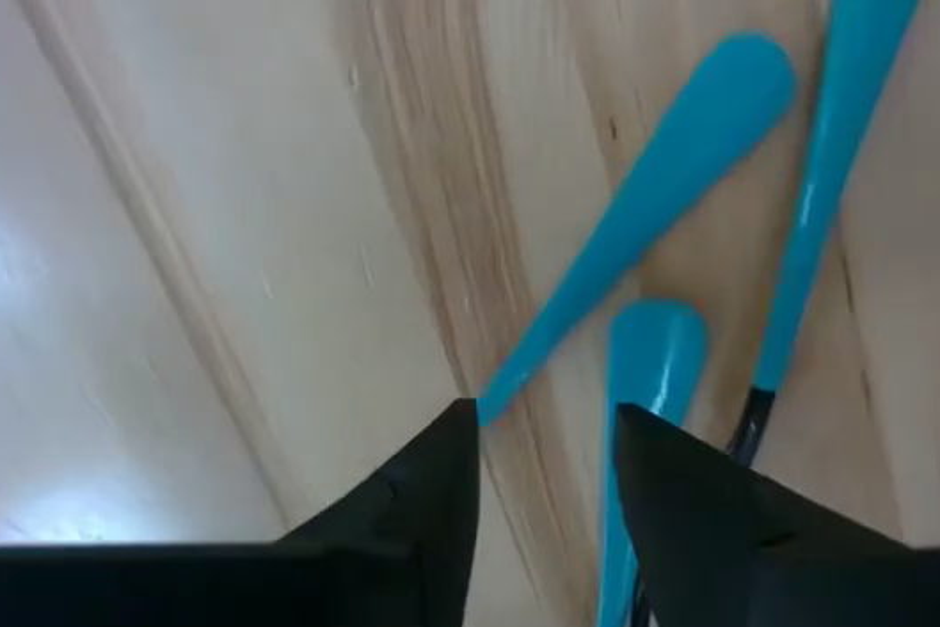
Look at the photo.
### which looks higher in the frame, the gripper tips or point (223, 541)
the gripper tips

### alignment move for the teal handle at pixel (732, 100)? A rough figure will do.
right 3 centimetres / up 6 centimetres

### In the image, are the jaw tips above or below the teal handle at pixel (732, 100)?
below

